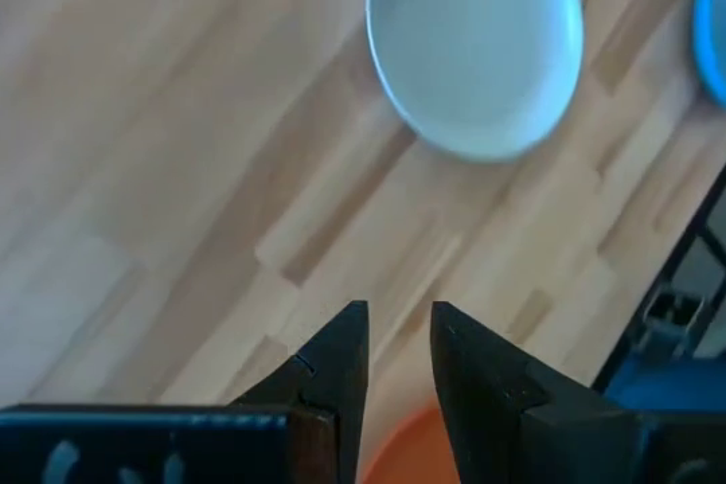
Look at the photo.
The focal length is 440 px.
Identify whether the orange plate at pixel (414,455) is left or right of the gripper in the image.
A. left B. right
B
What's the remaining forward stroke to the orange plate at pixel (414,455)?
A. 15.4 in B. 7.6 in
B
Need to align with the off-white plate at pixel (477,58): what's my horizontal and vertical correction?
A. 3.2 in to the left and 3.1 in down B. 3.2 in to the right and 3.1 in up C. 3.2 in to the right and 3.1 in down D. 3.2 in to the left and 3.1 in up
B
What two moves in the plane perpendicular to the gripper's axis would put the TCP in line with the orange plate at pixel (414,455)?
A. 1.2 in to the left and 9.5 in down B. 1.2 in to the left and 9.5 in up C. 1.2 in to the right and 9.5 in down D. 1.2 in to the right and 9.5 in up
C
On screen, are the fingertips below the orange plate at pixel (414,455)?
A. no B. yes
A
